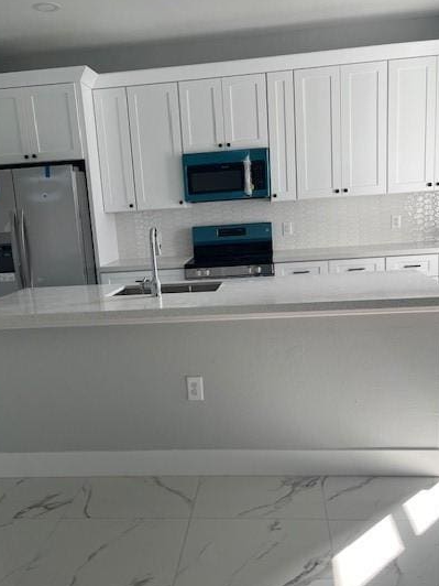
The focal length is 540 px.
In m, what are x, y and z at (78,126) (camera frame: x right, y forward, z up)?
(-1.10, 4.23, 1.29)

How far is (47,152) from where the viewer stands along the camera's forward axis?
429 cm

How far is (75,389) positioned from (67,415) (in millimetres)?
149

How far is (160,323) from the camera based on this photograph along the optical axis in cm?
254

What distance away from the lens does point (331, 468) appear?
8.37 feet

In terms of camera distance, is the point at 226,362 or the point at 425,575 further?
the point at 226,362

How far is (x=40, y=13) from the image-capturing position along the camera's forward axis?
376 centimetres

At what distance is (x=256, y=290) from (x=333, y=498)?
1.01m

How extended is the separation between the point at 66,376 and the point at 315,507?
1.33 meters

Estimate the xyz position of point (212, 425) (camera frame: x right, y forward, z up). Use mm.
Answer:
(-32, 2609, -647)

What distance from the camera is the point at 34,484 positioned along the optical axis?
266 cm

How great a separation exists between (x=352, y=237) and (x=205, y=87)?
177 cm

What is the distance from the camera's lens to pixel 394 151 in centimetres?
431

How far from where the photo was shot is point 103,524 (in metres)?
2.27

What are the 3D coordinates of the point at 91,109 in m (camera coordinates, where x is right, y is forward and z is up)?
(-1.04, 4.41, 1.48)

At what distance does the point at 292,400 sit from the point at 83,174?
8.81 feet

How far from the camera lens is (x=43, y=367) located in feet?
8.72

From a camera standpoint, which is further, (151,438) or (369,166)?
(369,166)

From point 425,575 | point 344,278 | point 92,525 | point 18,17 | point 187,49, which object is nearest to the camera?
point 425,575

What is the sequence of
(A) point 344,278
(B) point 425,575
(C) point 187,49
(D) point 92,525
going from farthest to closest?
1. (C) point 187,49
2. (A) point 344,278
3. (D) point 92,525
4. (B) point 425,575

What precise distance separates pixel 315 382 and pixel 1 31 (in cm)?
351

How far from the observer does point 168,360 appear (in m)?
2.59

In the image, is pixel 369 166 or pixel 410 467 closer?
pixel 410 467
